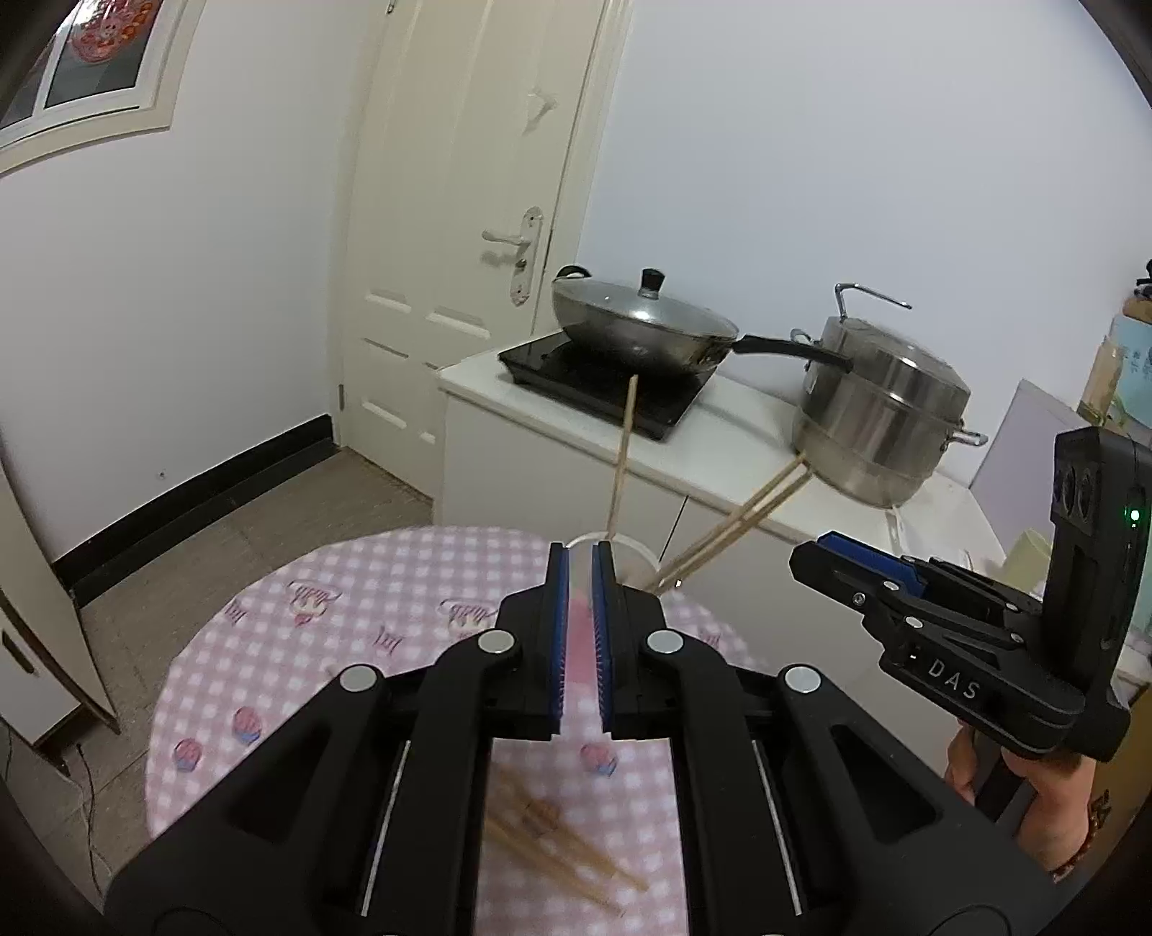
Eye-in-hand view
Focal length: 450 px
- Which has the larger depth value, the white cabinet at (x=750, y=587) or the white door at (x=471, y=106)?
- the white door
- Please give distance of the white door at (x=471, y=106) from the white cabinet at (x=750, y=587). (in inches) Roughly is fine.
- ~50 inches
